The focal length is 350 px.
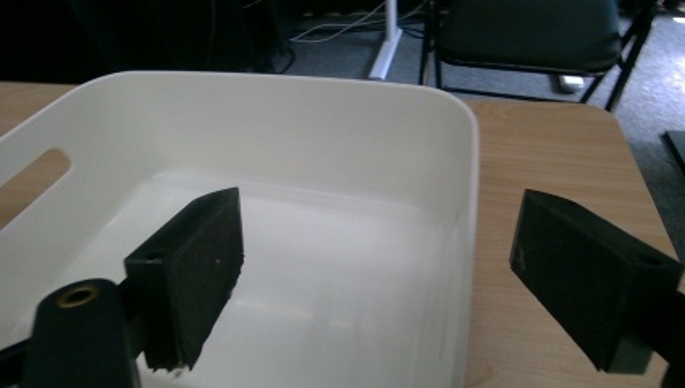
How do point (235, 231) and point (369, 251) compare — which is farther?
point (369, 251)

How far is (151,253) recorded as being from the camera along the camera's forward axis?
0.063 meters

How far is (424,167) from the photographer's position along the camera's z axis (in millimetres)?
233

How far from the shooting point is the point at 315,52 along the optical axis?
5.964 feet

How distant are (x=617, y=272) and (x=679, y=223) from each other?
1.284m

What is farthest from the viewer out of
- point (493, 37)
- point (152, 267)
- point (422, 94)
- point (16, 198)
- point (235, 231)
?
point (493, 37)

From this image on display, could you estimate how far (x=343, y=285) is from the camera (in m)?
0.223

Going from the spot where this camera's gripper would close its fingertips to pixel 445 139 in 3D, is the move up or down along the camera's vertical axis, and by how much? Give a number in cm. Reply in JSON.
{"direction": "up", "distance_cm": 3.9}

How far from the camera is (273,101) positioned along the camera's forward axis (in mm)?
241

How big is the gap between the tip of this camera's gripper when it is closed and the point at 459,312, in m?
0.044

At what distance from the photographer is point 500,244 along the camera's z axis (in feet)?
0.760

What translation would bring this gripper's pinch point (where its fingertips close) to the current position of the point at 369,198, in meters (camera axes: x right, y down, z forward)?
(0.012, -0.003, 0.152)

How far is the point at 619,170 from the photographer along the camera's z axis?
0.262m

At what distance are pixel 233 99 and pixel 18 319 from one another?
7.89 inches

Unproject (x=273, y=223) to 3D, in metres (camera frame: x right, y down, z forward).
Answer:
(-0.051, 0.023, 0.264)

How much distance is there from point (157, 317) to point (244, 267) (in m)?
0.183

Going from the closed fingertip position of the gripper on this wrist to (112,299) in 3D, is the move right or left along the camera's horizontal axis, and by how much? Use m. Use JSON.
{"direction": "left", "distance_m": 0.047}

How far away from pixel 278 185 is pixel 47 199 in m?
0.157

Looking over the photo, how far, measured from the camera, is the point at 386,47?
166.2 centimetres

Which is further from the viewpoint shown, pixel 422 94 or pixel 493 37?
pixel 493 37

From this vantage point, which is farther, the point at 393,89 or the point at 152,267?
the point at 393,89

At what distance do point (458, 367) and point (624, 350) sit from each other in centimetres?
4.9

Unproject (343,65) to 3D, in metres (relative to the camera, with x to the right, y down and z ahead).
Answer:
(0.007, -0.619, 1.693)

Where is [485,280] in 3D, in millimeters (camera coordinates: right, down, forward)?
(89, 54, 216)

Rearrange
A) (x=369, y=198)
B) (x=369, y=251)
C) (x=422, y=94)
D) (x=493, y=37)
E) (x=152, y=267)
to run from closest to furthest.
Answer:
(x=152, y=267), (x=422, y=94), (x=369, y=251), (x=369, y=198), (x=493, y=37)

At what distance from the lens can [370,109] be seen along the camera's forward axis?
0.224 meters

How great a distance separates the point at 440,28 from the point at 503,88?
680 millimetres
